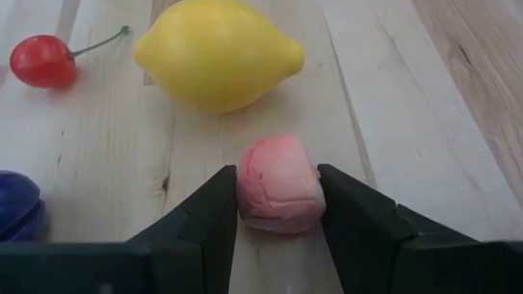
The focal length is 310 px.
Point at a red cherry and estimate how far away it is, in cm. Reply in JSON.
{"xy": [41, 63], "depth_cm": 13.4}
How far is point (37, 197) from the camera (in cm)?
10.7
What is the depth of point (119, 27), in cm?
16.7
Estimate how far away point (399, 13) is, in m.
0.15
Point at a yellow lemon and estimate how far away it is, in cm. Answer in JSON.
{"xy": [215, 54], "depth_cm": 10.5}
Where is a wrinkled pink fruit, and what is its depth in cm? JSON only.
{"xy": [281, 202], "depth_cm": 9.2}
